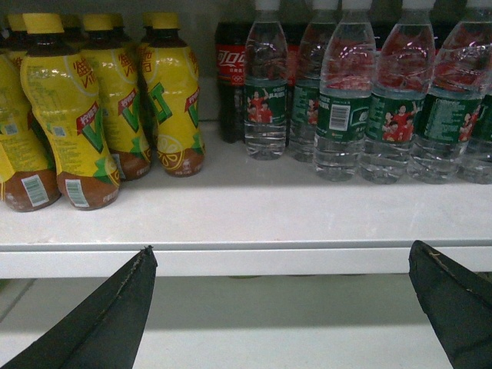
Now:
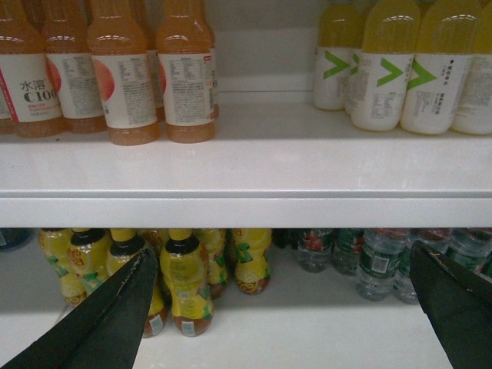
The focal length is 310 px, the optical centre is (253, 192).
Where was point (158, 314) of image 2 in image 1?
[37, 174]
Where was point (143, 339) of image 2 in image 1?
[19, 213]
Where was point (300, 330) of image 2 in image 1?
[233, 206]
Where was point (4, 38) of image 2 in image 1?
out of view
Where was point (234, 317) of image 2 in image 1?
[150, 195]
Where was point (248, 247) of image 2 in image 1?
[163, 91]
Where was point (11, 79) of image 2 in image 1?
out of view
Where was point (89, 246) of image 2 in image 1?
out of view
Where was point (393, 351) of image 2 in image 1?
[356, 223]
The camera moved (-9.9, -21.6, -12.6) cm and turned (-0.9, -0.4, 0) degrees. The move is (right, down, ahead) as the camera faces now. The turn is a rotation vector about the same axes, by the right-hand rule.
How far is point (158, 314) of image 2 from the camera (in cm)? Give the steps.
Match in image 1: (37, 174)
Lens distortion: small
Corrected for the turn = (37, 174) rotated by (0.9, 0.4, 0) degrees = (40, 169)
Parallax in y = 169 - 314 = -145 px
Pixels from centre = 169 - 192 = -23 px
Depth = (focal length * move down - pixels from centre * move ahead) / parallax = (310 * (-21.6) - (-23) * (-12.6)) / (-145) = (-6696 - 289.8) / (-145) = -6985.8 / (-145) = 48.2 cm
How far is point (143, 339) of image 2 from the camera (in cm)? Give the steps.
Match in image 1: (19, 213)
Lens distortion: small
Corrected for the turn = (19, 213) rotated by (0.9, 0.4, 0) degrees = (23, 208)
Parallax in y = 208 - 339 = -131 px
Pixels from centre = 208 - 192 = 16 px
Depth = (focal length * move down - pixels from centre * move ahead) / parallax = (310 * (-21.6) - 16 * (-12.6)) / (-131) = (-6696 - (-201.6)) / (-131) = -6494.4 / (-131) = 49.6 cm
